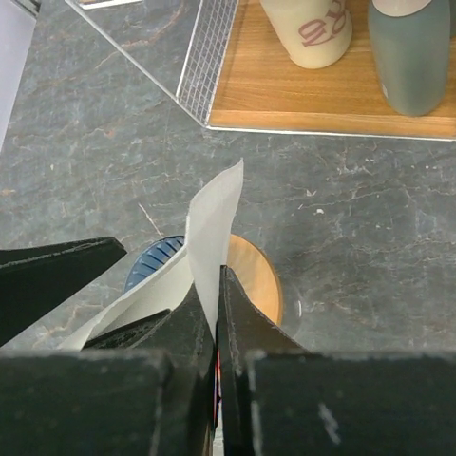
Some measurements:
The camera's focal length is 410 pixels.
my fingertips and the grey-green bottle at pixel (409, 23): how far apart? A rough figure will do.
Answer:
around 27 cm
